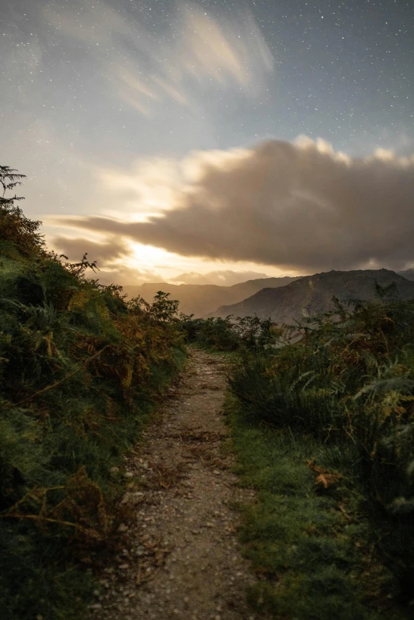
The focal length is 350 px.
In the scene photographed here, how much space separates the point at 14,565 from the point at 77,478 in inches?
40.4

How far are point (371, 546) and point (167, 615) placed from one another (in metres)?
1.97

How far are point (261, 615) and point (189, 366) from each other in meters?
8.34

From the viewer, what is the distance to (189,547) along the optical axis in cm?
361

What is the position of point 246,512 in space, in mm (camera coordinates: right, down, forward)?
(451, 2359, 4061)

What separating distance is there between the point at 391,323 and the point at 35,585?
19.7 ft

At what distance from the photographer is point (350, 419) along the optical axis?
4958 mm

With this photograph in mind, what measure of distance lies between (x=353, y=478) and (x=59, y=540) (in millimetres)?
3333

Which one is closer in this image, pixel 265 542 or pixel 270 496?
pixel 265 542

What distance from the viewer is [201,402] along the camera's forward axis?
781 centimetres

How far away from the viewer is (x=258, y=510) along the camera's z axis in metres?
4.01

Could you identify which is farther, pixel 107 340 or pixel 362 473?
pixel 107 340

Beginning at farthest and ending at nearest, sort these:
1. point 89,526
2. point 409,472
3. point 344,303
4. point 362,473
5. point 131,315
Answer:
point 131,315, point 344,303, point 362,473, point 89,526, point 409,472

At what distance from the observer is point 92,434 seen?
16.5 feet

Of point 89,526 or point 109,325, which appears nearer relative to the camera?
point 89,526

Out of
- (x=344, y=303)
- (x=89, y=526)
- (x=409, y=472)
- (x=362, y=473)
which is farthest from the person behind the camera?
(x=344, y=303)

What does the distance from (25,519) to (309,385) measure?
4.65m

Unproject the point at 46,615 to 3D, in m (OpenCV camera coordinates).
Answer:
(-1.24, 2.36, 2.67)

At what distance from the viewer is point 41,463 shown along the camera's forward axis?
3845mm

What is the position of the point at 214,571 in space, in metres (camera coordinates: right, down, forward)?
(0.07, 2.49, 3.31)

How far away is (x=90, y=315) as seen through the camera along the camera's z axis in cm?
688

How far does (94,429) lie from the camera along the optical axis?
16.7 feet

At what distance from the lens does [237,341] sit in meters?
13.6
